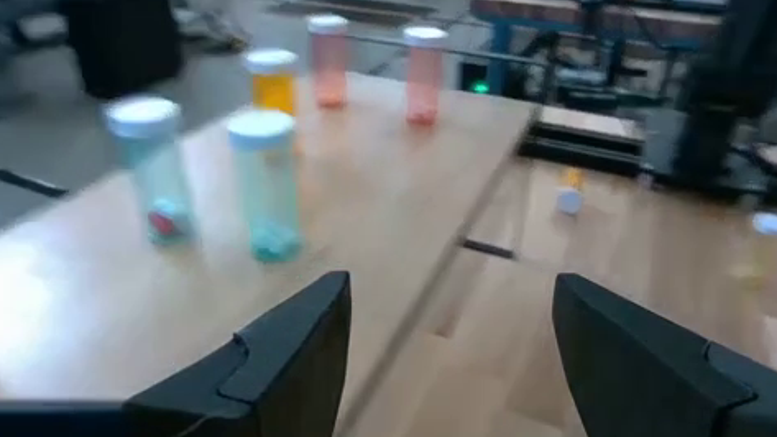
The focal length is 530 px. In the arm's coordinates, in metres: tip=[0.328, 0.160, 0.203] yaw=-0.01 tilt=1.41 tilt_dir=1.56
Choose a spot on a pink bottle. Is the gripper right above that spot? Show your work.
Pink bottle: pixel (422, 38)
Where the gripper would land: below the picture
Offset right in the picture ≈ -0.006 m
Offset up in the picture ≈ 0.273 m
Picture right, in the arm's axes = (cos(yaw), sin(yaw)) = (cos(-0.01), sin(-0.01)) = (1.000, -0.010)
Picture up, in the arm's axes = (-sin(yaw), cos(yaw)) = (0.010, 1.000)
Move = offset right × picture right + offset up × picture up = -0.006 × (1.000, -0.010) + 0.273 × (0.010, 1.000) = (-0.003, 0.273) m
New position = tip + move = (0.328, 0.160) + (-0.003, 0.273) = (0.325, 0.433) m
Distance to move = √((-0.003)² + 0.273²) = 0.273 m
Lined up (within 0.02 m)? 0.273 ≥ 0.02, so no
